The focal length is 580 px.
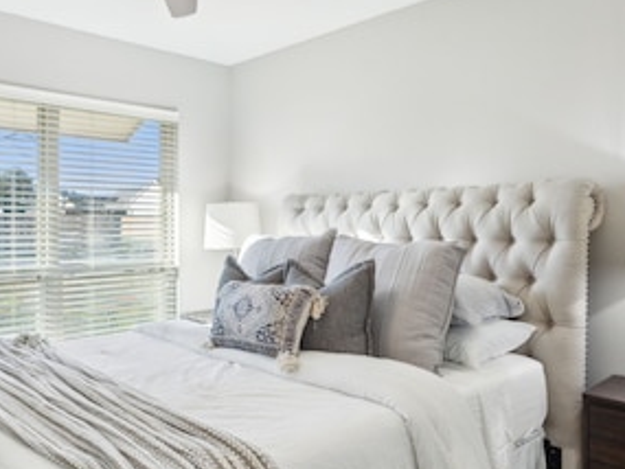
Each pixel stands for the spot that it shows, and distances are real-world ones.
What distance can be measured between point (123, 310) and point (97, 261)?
0.40 m

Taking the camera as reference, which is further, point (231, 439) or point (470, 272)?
point (470, 272)

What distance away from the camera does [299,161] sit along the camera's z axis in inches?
159

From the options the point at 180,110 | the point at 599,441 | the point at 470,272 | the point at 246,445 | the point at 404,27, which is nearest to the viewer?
the point at 246,445

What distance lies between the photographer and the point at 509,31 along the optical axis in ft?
10.1

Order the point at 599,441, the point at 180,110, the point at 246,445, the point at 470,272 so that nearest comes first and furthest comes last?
the point at 246,445 → the point at 599,441 → the point at 470,272 → the point at 180,110

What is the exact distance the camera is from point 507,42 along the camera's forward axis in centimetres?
310

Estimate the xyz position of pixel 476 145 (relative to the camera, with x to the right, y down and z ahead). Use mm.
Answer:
(806, -463, 3201)

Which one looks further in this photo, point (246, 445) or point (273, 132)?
point (273, 132)

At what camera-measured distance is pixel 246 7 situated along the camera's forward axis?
329cm

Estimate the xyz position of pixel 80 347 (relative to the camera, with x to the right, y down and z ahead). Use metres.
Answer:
(-1.02, 0.49, 2.36)

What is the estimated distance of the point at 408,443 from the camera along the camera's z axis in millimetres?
1759

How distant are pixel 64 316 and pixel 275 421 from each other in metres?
2.34

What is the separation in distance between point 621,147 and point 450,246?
3.08ft

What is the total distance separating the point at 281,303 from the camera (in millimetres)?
2279

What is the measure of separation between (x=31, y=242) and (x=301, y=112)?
1.99 m

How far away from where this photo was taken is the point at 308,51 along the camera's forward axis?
13.0 ft

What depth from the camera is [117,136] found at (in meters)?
3.72

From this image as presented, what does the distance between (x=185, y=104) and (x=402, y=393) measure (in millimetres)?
2953

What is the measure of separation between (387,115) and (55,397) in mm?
2559

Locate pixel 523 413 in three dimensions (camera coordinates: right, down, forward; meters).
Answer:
(0.79, 0.70, 2.48)

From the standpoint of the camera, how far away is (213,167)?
4.35 meters

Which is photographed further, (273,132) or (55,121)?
(273,132)
